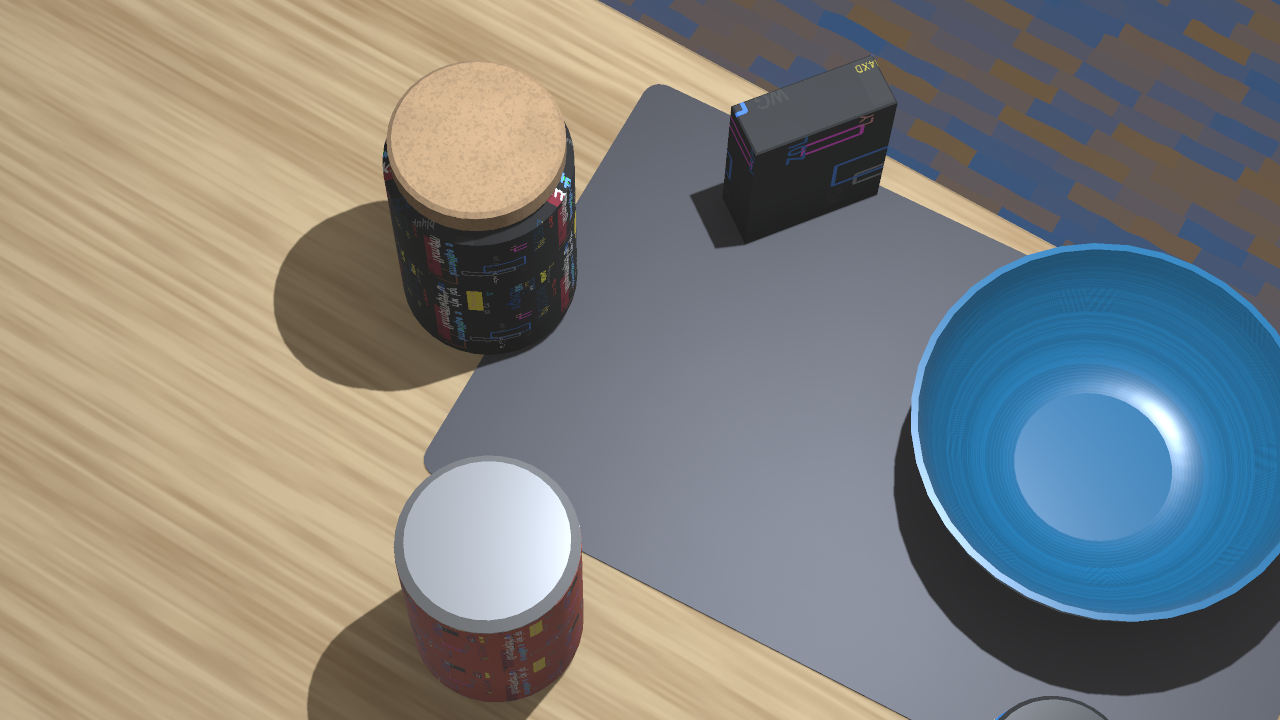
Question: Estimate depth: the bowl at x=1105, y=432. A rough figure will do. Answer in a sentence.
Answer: The depth is 111 cm.

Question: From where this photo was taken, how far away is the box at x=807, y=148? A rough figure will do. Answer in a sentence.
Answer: I'd estimate 108 cm.

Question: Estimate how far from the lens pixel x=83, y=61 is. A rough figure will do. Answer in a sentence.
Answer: Pixel x=83, y=61 sits about 118 cm away.

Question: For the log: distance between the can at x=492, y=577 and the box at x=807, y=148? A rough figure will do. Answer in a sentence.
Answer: The distance is about 25 cm.

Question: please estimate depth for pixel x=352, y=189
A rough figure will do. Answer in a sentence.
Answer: Its depth is about 116 cm.

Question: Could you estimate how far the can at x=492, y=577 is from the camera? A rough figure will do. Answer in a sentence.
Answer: The camera is 97 cm from the can at x=492, y=577.

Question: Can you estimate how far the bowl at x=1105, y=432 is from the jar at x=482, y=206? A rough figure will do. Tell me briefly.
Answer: ~31 cm

